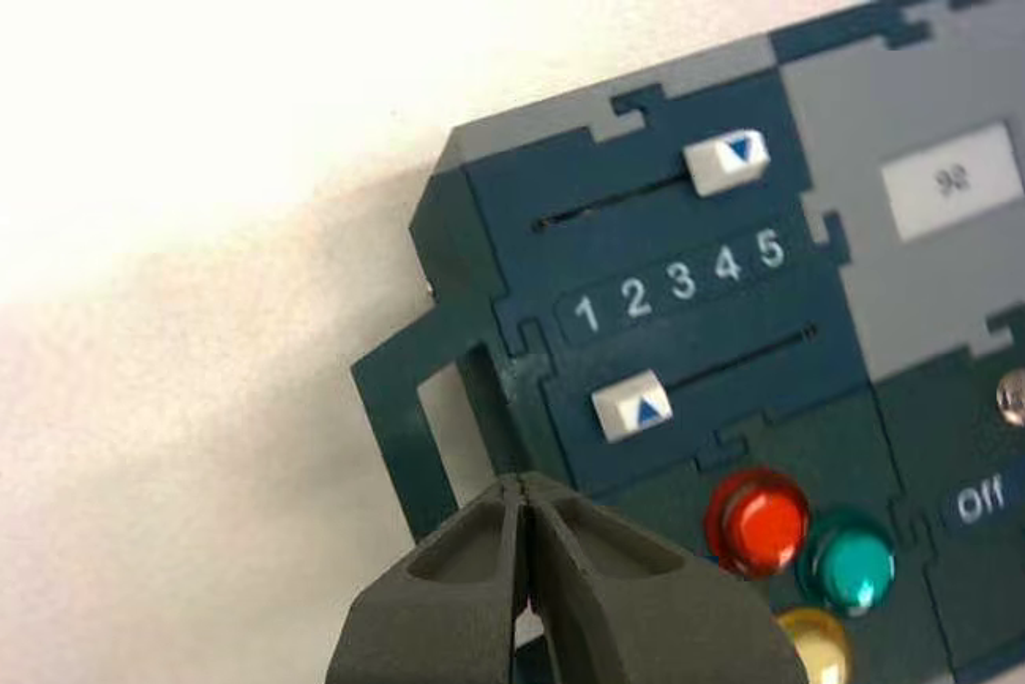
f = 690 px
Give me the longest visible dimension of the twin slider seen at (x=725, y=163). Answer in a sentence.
I make the twin slider seen at (x=725, y=163) about 2.1 centimetres.
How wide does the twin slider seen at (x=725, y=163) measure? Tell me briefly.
Somewhere near 1.5 centimetres.
